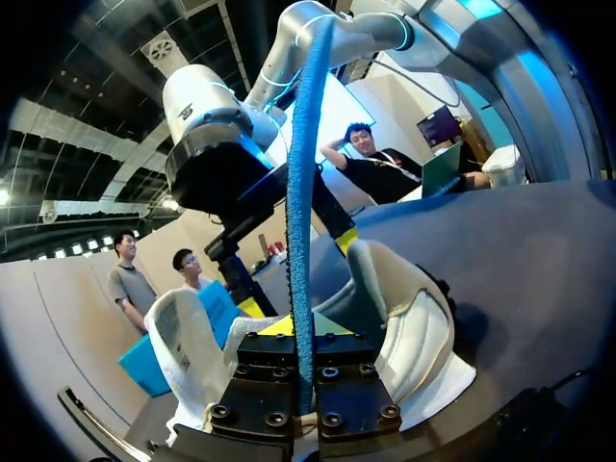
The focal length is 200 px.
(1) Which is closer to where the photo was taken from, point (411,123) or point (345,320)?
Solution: point (345,320)
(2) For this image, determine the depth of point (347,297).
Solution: 0.13 metres
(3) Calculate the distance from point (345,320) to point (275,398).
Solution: 0.09 metres
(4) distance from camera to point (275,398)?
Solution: 0.05 metres
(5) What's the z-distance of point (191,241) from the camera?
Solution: 2.41 metres
